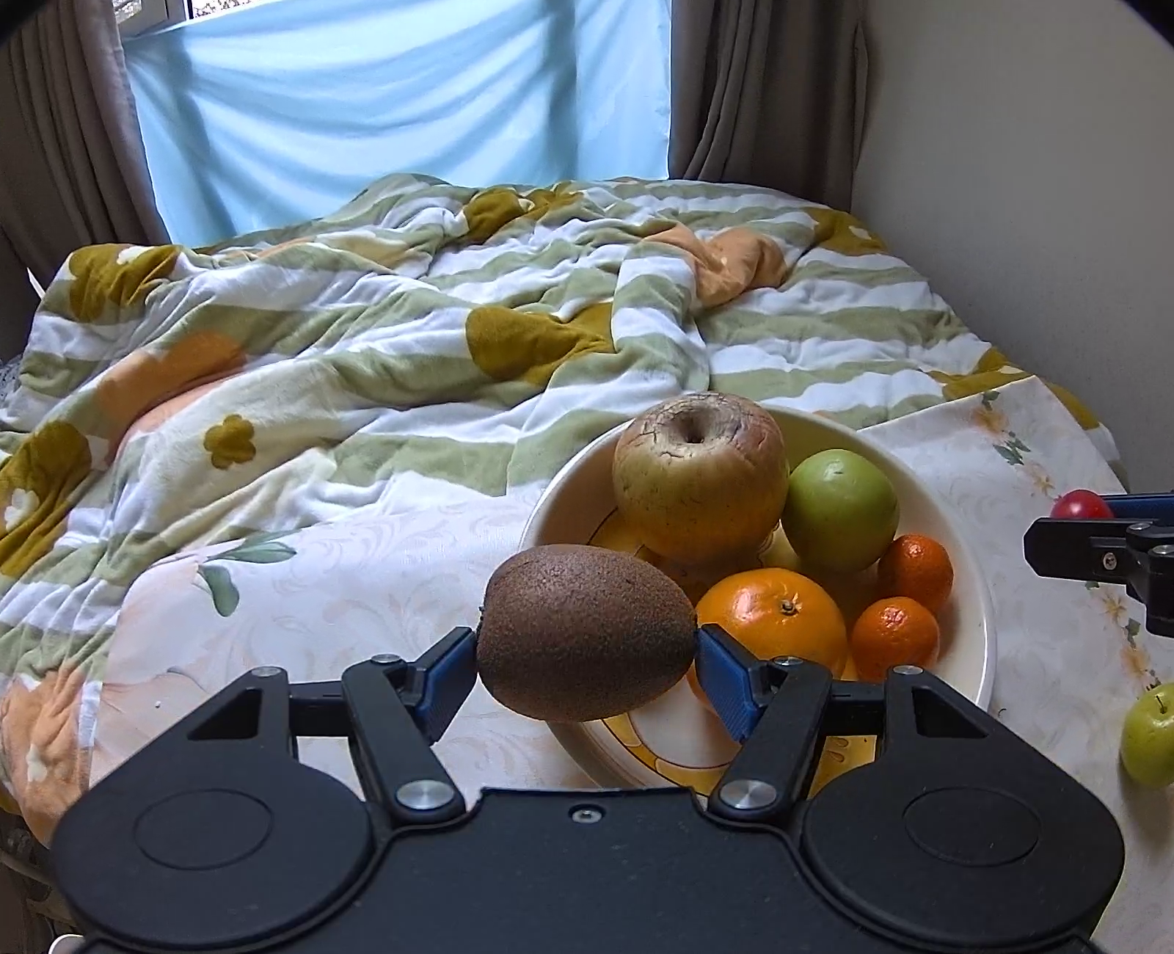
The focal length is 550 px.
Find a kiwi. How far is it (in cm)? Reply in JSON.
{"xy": [585, 634], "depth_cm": 12.8}
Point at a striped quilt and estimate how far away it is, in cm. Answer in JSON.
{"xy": [430, 343], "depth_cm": 56.8}
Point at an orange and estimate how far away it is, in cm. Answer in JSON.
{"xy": [915, 568], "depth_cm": 19.0}
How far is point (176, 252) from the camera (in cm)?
59.7
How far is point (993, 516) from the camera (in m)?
0.248
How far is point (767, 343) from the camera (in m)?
0.657
